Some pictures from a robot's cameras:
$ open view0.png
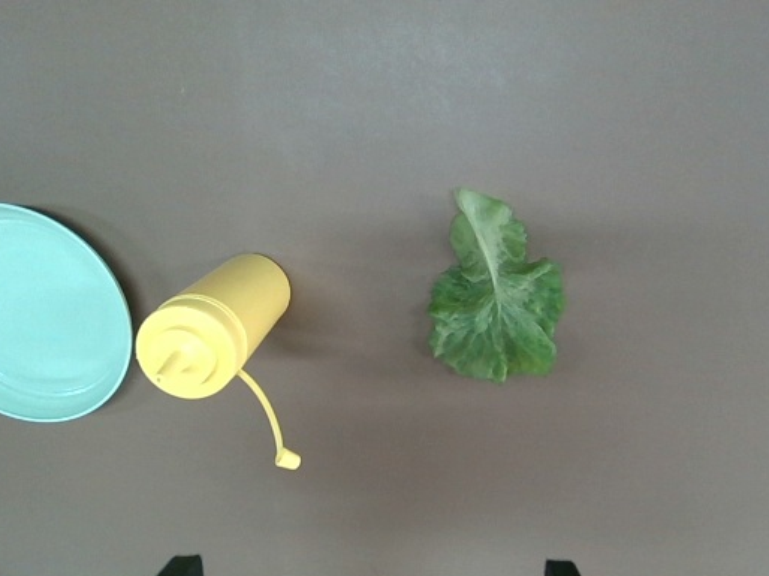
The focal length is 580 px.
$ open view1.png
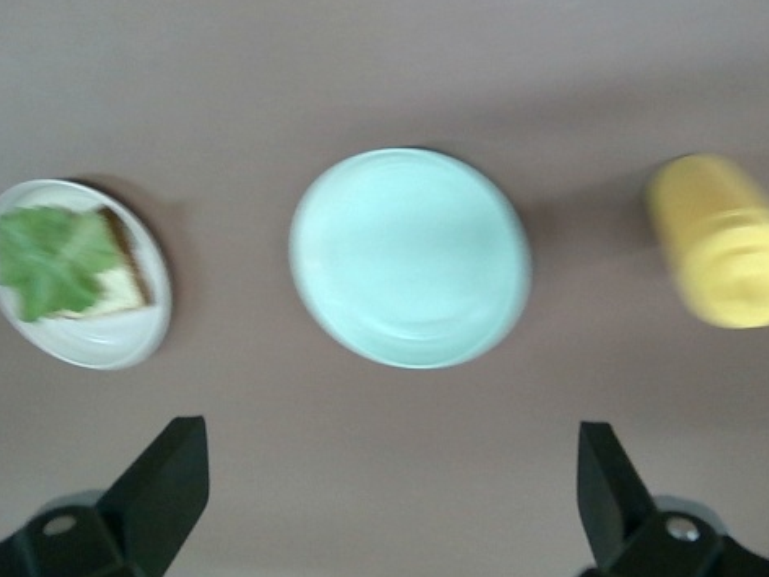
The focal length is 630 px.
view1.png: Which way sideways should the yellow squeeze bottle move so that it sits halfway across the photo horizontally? left
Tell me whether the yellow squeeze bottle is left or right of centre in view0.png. left
